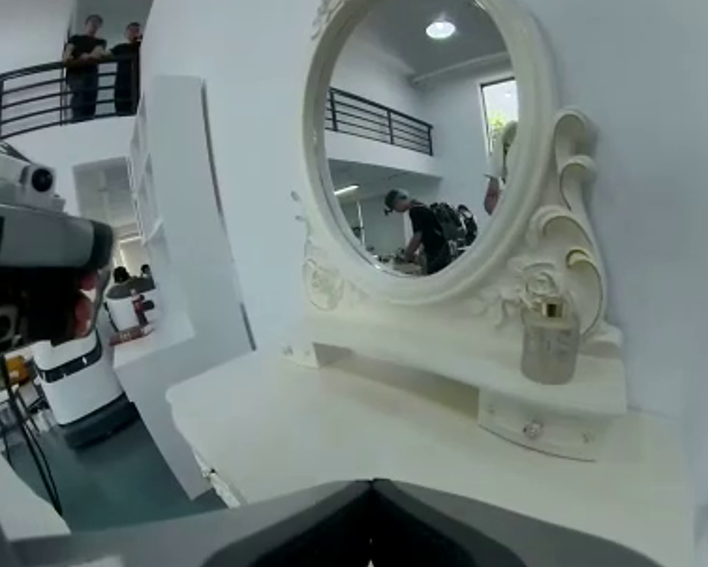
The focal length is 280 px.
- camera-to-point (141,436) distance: 170.2 cm.
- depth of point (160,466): 136.4 cm.
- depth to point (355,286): 65.0 cm.
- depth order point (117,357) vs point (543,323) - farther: Point (117,357).
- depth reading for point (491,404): 33.2 cm.
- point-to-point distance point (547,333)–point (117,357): 156.2 cm.
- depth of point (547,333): 28.2 cm.
